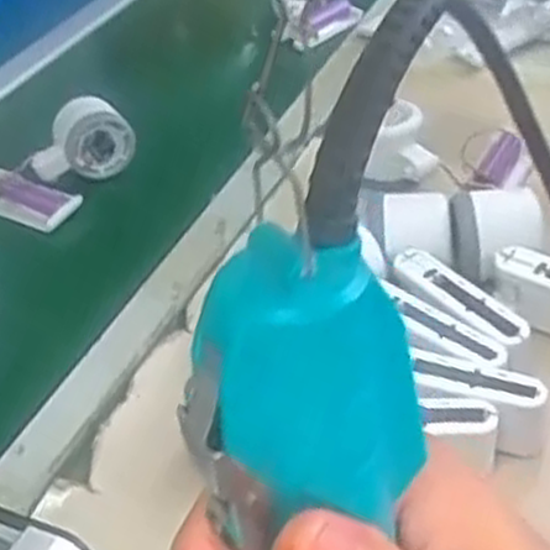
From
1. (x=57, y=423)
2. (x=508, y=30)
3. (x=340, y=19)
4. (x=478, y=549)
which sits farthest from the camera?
(x=340, y=19)

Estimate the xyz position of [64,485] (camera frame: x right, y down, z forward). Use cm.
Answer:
(-11.5, 11.5, 54.9)

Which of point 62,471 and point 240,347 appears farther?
point 62,471

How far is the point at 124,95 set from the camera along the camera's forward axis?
5.833 feet

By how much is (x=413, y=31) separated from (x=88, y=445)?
1.358ft

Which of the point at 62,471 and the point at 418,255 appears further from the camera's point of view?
the point at 418,255

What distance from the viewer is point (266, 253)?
0.204 metres

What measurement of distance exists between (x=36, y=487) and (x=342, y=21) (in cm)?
65.8

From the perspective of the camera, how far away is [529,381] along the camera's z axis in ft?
1.728

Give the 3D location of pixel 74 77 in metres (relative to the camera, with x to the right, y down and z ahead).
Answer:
(-0.360, -0.355, 1.747)

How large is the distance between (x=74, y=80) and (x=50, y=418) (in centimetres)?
125.5

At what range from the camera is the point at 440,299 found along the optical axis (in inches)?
23.17

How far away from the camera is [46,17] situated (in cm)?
137.7

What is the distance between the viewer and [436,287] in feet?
1.957

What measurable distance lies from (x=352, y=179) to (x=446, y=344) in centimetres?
36.7

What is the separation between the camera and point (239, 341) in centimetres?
19.9

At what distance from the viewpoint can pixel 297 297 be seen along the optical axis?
19.7 centimetres

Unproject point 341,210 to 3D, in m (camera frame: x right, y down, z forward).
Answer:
(0.014, -0.013, 0.201)

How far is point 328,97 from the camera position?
944 millimetres

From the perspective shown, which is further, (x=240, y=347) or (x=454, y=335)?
(x=454, y=335)

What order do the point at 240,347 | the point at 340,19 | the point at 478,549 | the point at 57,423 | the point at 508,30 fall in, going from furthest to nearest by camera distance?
the point at 340,19, the point at 508,30, the point at 57,423, the point at 478,549, the point at 240,347

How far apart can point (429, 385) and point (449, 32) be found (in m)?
0.502

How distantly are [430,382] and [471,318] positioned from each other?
62mm
